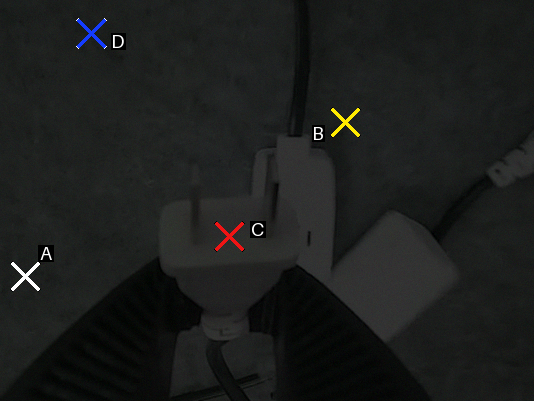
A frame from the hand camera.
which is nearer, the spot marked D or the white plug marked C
The white plug marked C
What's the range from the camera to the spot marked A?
~236 mm
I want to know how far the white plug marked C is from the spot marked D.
~137 mm
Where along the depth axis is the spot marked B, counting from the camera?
~211 mm
